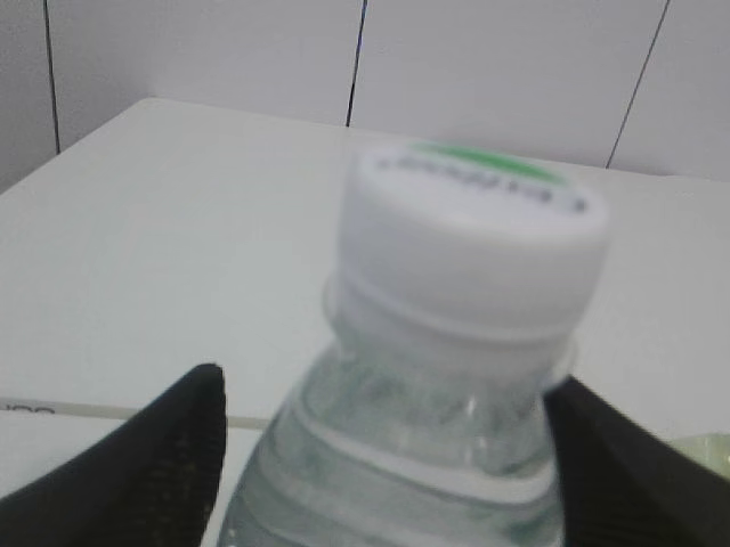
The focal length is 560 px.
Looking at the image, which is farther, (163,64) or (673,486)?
(163,64)

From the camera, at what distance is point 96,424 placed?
25.1 cm

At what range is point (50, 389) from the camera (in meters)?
0.27

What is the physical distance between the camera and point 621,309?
433mm

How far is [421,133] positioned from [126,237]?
497 millimetres

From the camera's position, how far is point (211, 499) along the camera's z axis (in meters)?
0.11

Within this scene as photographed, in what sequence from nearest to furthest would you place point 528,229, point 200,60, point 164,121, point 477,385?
point 477,385, point 528,229, point 164,121, point 200,60

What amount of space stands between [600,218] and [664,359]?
0.863ft

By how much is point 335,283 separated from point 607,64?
1.911ft

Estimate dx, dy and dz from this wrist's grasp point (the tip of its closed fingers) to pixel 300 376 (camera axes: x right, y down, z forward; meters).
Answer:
(-0.038, 0.034, 0.183)

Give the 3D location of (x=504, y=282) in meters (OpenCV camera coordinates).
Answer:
(0.109, 0.021, 0.442)

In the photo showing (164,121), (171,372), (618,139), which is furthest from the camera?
(618,139)

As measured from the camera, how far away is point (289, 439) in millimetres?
264

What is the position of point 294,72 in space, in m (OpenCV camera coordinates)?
(-0.096, -0.246, 0.756)

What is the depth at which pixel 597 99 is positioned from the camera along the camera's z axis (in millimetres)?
793

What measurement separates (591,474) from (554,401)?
1.7 cm

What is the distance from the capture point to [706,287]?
0.49 metres

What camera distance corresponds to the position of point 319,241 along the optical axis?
0.46m

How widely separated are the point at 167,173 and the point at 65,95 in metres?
0.34

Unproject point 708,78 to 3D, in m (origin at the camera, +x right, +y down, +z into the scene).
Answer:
(0.476, -0.246, 0.786)

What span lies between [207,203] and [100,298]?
0.538 ft

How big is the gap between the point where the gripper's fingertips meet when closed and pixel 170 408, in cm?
4.4

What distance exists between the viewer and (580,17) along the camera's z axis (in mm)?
740

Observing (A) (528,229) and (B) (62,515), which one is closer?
(B) (62,515)

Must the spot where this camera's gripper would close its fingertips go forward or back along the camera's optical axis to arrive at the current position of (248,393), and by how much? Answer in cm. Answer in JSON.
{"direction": "forward", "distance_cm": 16.4}

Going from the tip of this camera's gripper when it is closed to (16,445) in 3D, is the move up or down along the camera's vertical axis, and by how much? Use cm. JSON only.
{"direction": "down", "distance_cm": 4.7}
